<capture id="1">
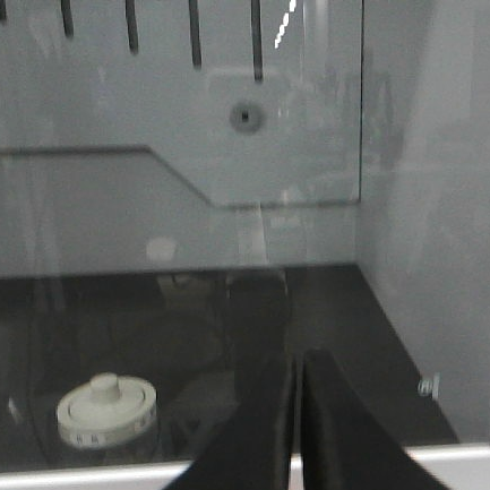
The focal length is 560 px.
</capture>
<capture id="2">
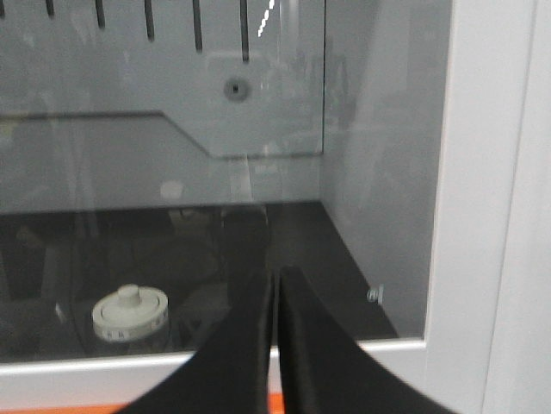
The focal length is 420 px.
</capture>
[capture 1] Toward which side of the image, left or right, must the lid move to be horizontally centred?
right
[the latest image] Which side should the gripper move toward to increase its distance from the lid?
right
